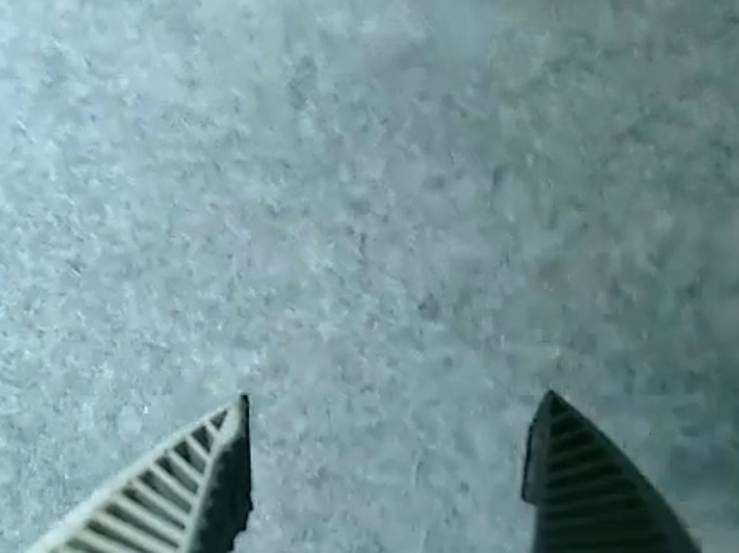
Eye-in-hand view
- what is the distance from camera to the spot at pixel (95,220) minus the distance to the spot at pixel (469,220)
In cm, please. Return JSON.
- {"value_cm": 4.8}
- nearer the camera? the spot at pixel (319,281) or the spot at pixel (714,234)
Return JSON.
- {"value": "spot at pixel (714,234)"}
- Not the pixel distance, the real one: how far is the spot at pixel (137,484) from the spot at pixel (714,234) (cm)? Return JSON.
- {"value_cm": 19.2}
- Estimate, in the real 3D scene, the distance from the spot at pixel (133,512) to the spot at pixel (319,281). In cm, please. Return JSON.
- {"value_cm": 17.5}
